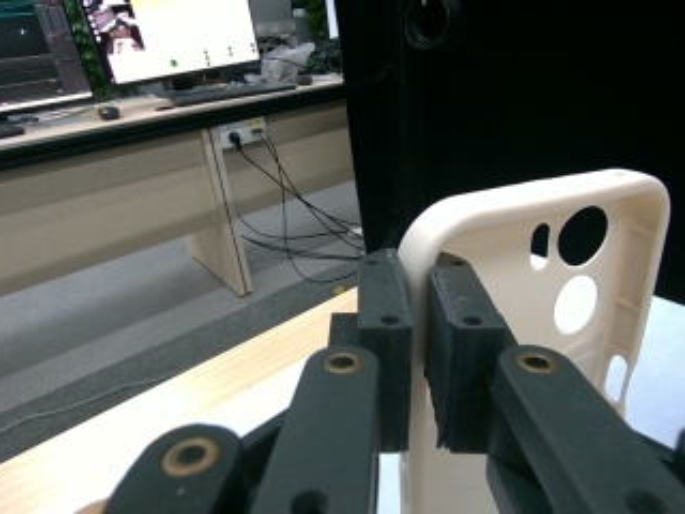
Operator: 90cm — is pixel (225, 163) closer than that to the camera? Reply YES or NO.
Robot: NO.
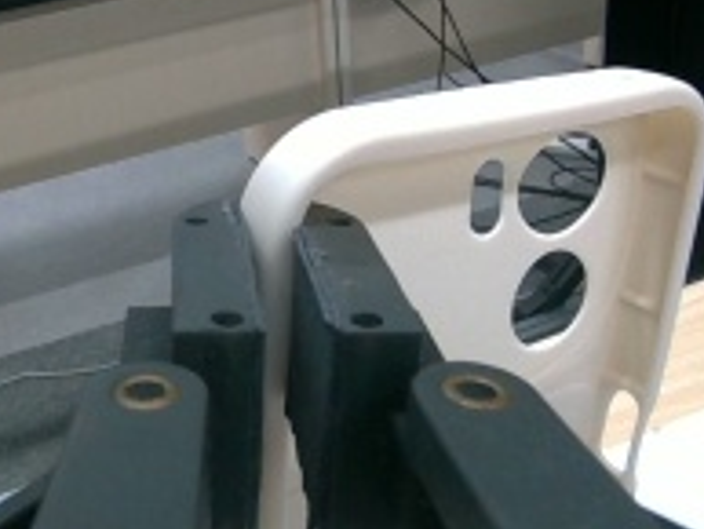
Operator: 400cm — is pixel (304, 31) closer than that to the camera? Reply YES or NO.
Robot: YES.
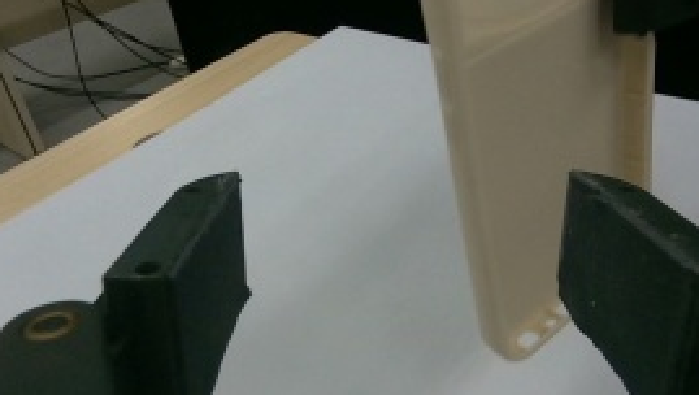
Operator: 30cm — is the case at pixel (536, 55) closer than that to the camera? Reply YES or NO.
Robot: YES.
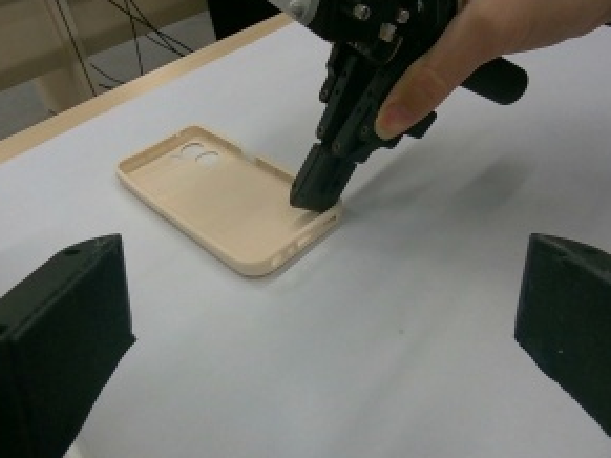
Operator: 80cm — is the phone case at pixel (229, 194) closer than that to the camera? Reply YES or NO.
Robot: YES.
